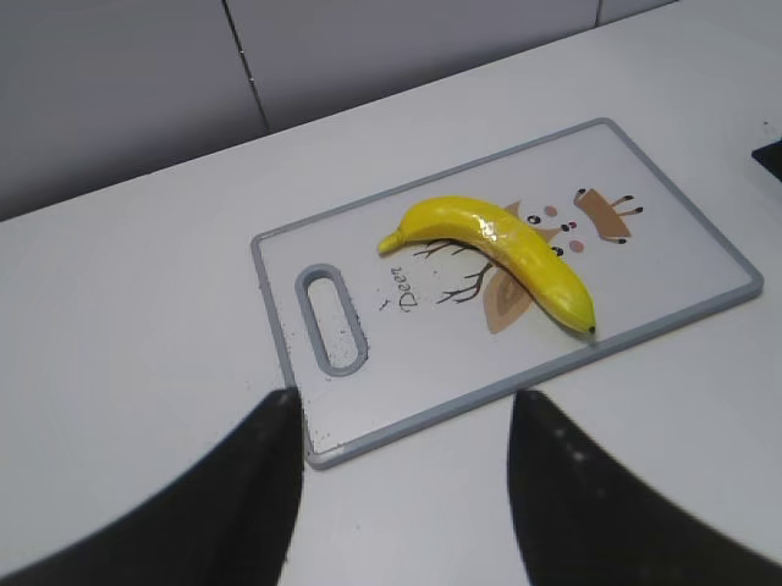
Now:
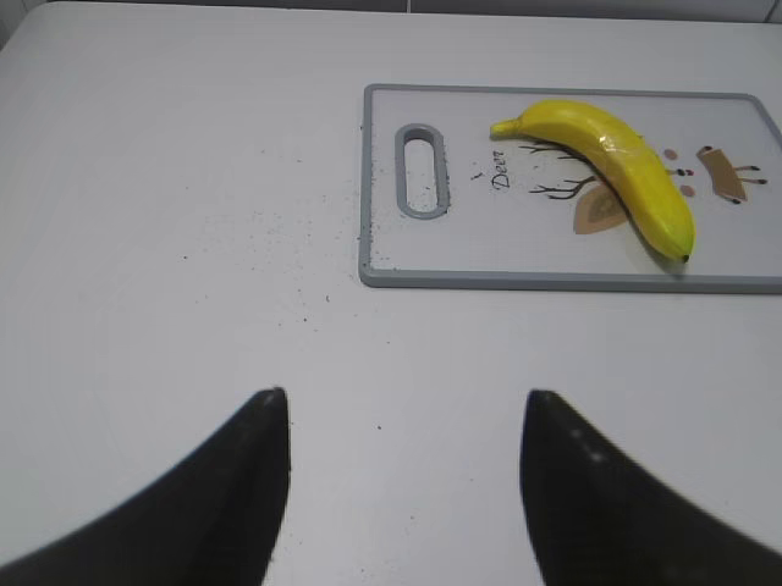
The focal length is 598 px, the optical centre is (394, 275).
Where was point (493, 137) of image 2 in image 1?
[383, 255]
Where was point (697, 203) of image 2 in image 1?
[588, 256]
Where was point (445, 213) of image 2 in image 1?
[367, 358]
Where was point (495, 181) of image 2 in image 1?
[402, 303]
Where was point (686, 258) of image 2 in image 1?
[592, 329]
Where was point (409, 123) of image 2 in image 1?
[303, 269]
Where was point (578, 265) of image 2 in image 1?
[505, 368]
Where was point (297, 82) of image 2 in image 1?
[183, 260]
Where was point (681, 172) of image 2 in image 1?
[565, 227]
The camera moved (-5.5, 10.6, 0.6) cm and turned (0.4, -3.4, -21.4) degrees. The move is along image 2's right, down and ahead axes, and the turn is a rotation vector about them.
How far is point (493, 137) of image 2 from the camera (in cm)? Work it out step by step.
Match in image 1: (383, 255)
Lens distortion: small
Without the rotation = (383, 255) rotated by (-0.4, 3.4, 21.4) degrees = (425, 263)
Shift in y = 263 - 137 = 126 px
Pixels from centre = 263 - 275 = -12 px
Depth = (focal length · move down - pixels from centre · move ahead) / shift = (598 · 10.6 - (-12) · 0.6) / 126 = (6338.8 - (-7.2)) / 126 = 6346 / 126 = 50.4 cm
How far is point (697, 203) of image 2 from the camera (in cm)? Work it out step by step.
Match in image 1: (588, 256)
Lens distortion: small
Without the rotation = (588, 256) rotated by (-0.4, 3.4, 21.4) degrees = (620, 340)
Shift in y = 340 - 203 = 137 px
Pixels from centre = 340 - 275 = 65 px
Depth = (focal length · move down - pixels from centre · move ahead) / shift = (598 · 10.6 - 65 · 0.6) / 137 = (6338.8 - 39) / 137 = 6299.8 / 137 = 46.0 cm
